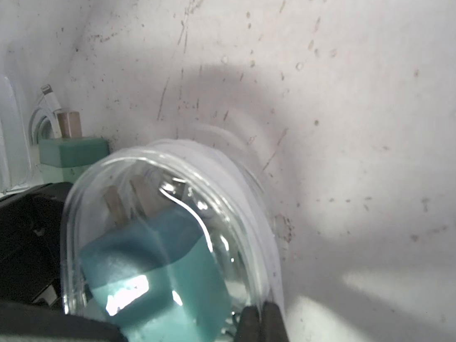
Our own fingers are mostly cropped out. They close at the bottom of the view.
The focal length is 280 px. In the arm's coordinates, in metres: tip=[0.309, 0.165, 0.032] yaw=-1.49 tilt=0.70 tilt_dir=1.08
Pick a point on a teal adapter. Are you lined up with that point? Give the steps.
Teal adapter: at (161, 284)
Spot straight below the gripper: (287, 294)
Gap right in the picture ≈ -0.025 m
Gap up in the picture ≈ 0.013 m
Picture right, in the arm's axes = (cos(yaw), sin(yaw)) = (cos(-1.49), sin(-1.49)) = (0.081, -0.997)
Picture up, in the arm's axes = (-sin(yaw), cos(yaw)) = (0.997, 0.081)
Move = gap right × picture right + gap up × picture up = -0.025 × (0.081, -0.997) + 0.013 × (0.997, 0.081) = (0.011, 0.026) m
Goal = tip + move = (0.309, 0.165) + (0.011, 0.026) = (0.320, 0.191) m
Length of the move = √(0.011² + 0.026²) = 0.028 m
Lined up (within 0.02 m)? 0.028 ≥ 0.02, so no
